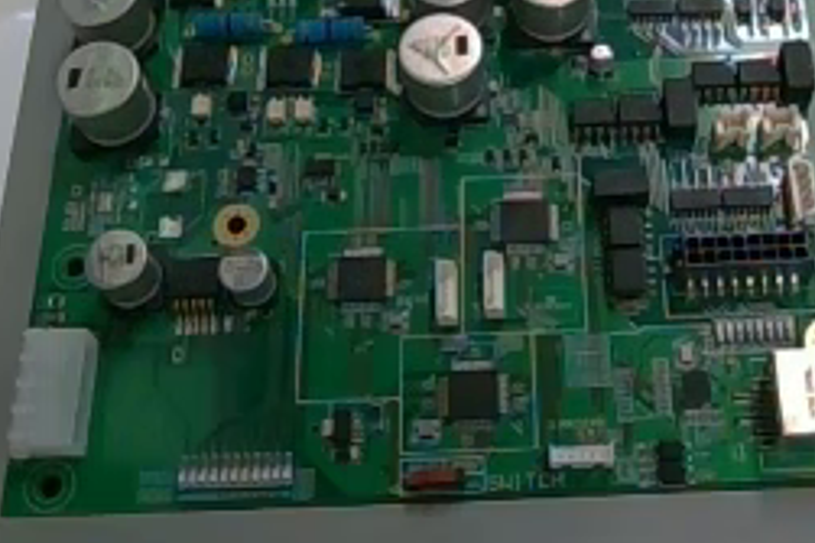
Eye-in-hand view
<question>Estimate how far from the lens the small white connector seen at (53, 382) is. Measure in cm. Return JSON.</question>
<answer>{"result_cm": 24.4}</answer>
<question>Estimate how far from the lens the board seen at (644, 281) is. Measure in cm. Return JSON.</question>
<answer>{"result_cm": 25.1}</answer>
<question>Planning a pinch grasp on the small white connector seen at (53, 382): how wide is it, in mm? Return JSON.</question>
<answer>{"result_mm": 14}</answer>
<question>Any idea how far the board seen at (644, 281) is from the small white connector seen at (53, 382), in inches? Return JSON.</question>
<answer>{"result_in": 4.5}</answer>
